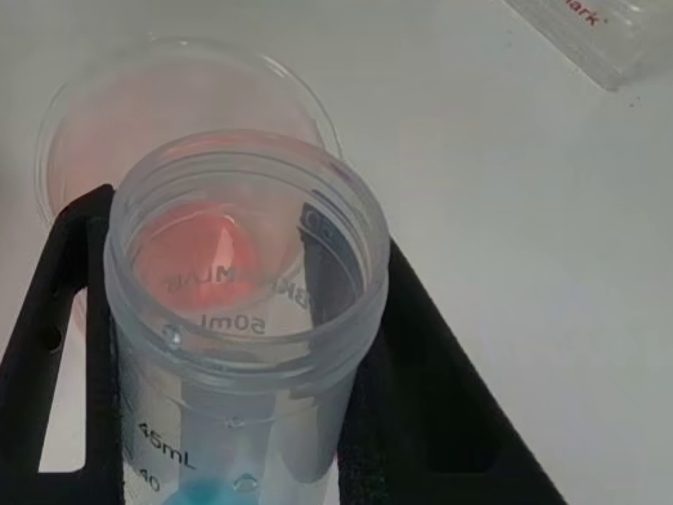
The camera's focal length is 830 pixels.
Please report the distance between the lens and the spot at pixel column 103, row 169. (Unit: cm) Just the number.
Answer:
31.5
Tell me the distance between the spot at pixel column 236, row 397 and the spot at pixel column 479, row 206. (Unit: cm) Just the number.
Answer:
27.0
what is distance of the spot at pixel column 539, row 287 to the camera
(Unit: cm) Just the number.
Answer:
34.8
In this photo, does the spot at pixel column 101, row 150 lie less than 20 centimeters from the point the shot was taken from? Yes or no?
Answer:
No.
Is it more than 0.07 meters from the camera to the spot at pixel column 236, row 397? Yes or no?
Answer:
Yes.
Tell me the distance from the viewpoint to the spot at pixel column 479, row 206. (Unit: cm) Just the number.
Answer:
35.3
